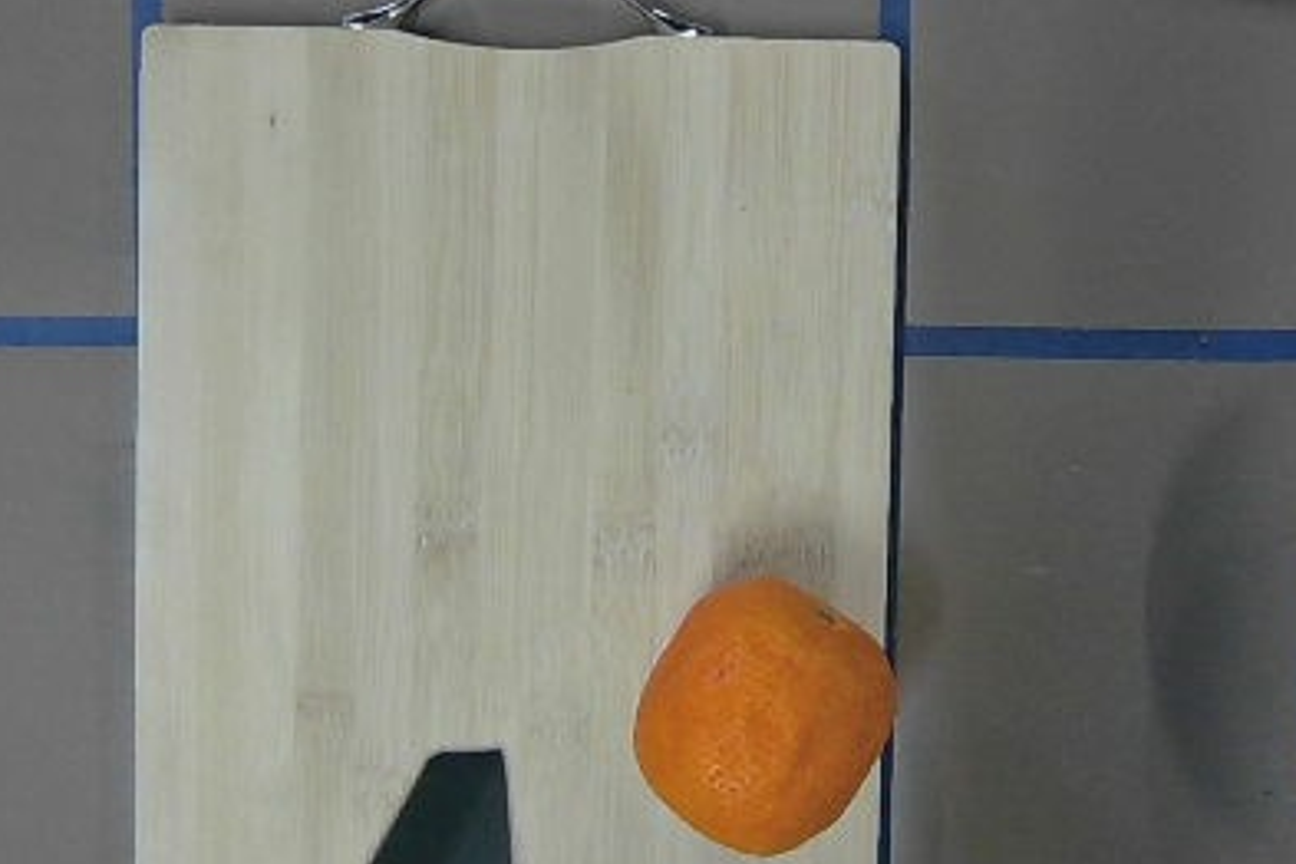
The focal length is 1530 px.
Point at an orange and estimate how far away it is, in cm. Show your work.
Pixel: (766, 710)
Edge pixels: (692, 827), (832, 607)
Apparent span = √((832 - 692)² + (827 - 607)²) = 261 px
Physical span ≈ 7.3 cm
Distance from the camera = focal length × physical span / apparent span = 1530 × 7.3 / 261 = 42.8 cm
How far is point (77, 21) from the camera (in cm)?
49.4
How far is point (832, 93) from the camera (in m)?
0.48
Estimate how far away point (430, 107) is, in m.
0.48
